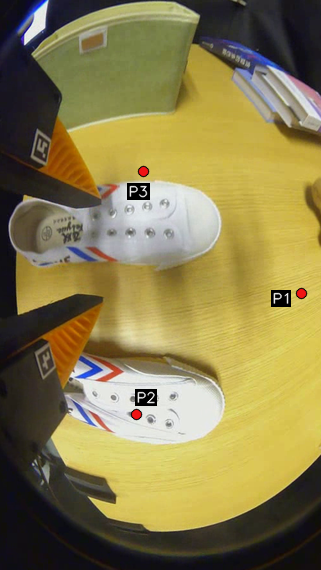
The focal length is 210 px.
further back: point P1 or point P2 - Point P1.
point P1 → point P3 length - 30.0 cm.
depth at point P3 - 24.4 cm.
